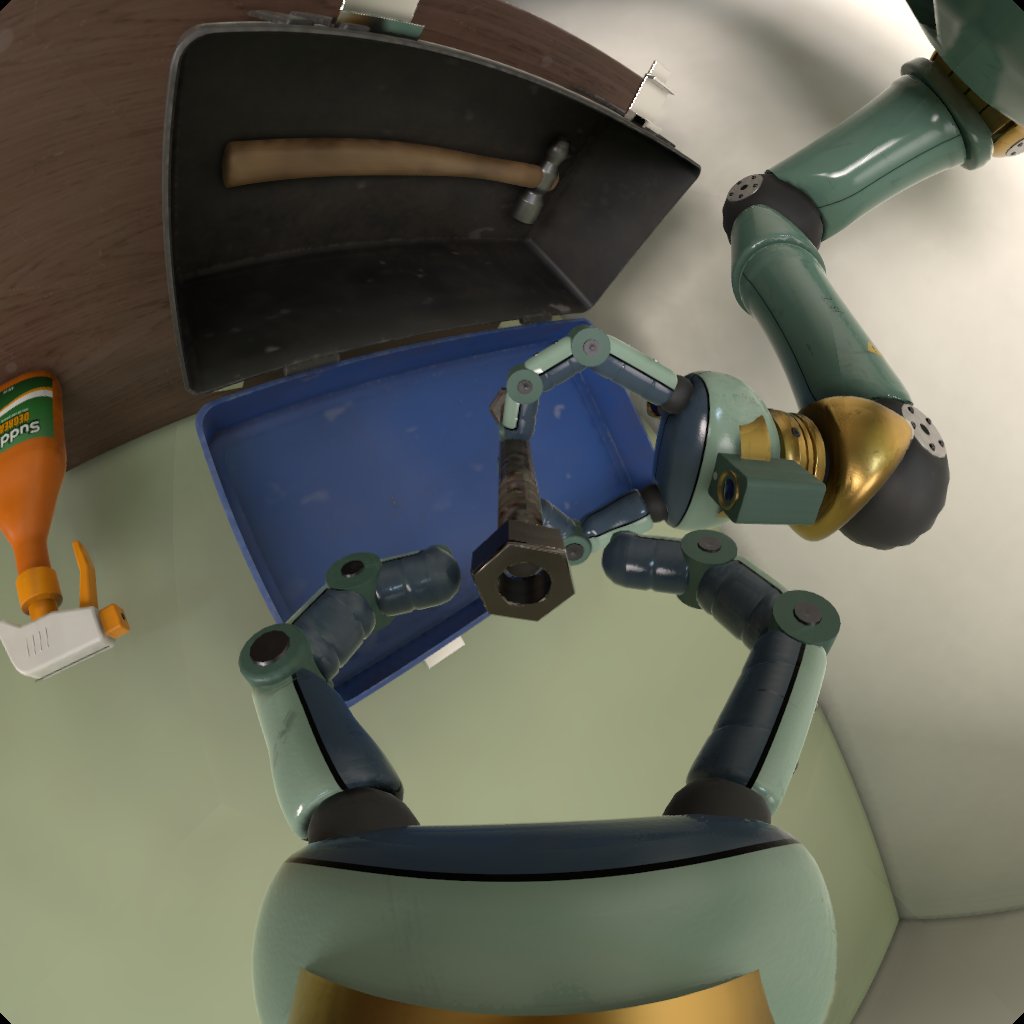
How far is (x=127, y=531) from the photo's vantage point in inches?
11.22

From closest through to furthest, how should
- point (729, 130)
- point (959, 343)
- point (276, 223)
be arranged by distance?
point (276, 223) < point (959, 343) < point (729, 130)

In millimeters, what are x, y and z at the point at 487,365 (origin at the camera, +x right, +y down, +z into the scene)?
(-24, -145, 411)

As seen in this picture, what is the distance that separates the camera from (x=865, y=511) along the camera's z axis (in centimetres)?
13.1

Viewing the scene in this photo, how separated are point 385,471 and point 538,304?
22.5 centimetres

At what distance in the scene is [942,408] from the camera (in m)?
0.33

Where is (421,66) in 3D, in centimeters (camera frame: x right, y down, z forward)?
(-6.3, -30.9, 17.9)

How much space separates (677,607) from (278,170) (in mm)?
616

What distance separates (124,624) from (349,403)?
0.767ft

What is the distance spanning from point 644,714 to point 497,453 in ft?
1.10

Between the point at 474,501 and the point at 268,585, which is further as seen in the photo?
the point at 474,501

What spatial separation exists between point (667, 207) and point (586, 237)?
100mm

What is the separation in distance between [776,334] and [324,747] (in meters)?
0.27

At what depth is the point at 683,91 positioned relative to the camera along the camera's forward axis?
1.210ft

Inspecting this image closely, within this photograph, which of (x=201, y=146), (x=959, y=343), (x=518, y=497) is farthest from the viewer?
(x=959, y=343)

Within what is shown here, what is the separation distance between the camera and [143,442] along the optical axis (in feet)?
1.05

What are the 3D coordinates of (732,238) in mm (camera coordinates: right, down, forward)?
(165, -204, 248)

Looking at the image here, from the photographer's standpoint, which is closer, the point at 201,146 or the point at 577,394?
the point at 201,146

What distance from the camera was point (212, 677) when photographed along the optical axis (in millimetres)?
279

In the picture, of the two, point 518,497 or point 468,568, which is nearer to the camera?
point 518,497

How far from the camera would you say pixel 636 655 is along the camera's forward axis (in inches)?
18.69

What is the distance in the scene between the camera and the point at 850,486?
115 mm

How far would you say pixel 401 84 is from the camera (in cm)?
18.8
